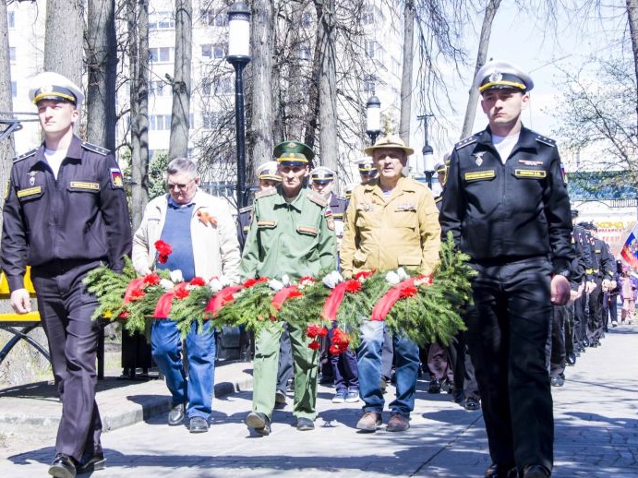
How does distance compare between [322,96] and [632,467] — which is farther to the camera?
[322,96]

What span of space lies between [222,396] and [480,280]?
5.66 metres

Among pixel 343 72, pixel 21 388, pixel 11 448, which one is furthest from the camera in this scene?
pixel 343 72

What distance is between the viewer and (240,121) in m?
15.0

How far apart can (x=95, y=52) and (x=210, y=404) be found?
9.54m

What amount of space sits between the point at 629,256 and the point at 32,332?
15.3 m

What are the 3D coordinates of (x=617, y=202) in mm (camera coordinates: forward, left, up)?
(60949, -16224, 1984)

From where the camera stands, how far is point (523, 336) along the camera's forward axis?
5.95 meters

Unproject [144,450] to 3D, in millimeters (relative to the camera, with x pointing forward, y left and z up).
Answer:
(7866, 1228, -1491)

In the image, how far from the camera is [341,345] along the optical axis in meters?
6.66

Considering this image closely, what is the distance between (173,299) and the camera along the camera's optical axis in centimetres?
675

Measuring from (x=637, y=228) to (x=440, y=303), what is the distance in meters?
11.2

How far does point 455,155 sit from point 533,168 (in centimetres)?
48

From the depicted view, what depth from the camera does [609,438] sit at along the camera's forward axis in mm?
8119

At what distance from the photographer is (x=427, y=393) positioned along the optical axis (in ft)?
38.1

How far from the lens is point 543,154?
6041 mm

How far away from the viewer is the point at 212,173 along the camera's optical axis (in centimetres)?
2963

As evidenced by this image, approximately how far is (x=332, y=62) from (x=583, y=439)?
13051 mm

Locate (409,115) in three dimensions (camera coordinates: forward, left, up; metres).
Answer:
(27.78, -2.25, 3.06)

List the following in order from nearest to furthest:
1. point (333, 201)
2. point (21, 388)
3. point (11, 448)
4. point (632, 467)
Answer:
point (632, 467)
point (11, 448)
point (21, 388)
point (333, 201)

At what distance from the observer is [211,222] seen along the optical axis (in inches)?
359

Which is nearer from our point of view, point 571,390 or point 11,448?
point 11,448

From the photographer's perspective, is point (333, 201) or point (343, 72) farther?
point (343, 72)
